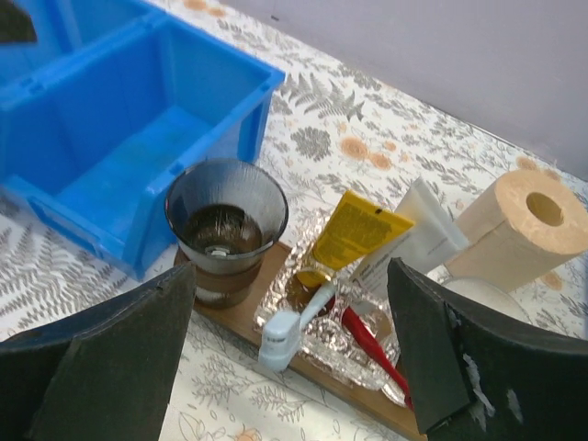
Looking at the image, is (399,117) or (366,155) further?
(399,117)

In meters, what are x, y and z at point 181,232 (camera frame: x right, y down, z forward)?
(-0.080, 0.006, 0.256)

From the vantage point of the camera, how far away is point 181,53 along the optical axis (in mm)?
406

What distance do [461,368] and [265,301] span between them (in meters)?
0.17

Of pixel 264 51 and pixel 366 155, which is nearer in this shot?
pixel 366 155

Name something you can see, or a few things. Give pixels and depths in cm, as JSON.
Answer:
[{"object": "paper roll", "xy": [520, 216], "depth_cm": 34.1}, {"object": "tray", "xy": [243, 314], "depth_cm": 31.7}, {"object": "toothpaste", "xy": [353, 230], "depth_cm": 23.4}, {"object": "dark cup", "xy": [226, 220], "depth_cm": 29.8}, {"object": "toothbrush", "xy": [366, 347], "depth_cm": 23.8}]

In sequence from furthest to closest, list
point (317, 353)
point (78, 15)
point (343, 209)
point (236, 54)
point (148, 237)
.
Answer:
point (78, 15) > point (236, 54) > point (148, 237) > point (317, 353) > point (343, 209)

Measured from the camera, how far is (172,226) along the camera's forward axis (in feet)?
0.73

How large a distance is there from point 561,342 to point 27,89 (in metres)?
0.37

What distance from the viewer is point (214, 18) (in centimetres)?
60.2

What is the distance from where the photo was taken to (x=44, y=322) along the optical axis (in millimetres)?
305

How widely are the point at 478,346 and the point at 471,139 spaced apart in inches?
22.50

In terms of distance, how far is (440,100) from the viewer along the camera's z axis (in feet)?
2.02

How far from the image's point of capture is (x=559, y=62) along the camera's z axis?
1.658 feet

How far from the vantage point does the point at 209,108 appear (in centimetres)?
44.5

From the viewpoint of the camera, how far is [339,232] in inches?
9.52

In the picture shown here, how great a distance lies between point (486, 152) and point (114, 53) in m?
0.52

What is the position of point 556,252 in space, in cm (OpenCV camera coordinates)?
(23.9, 2.5, 32.6)
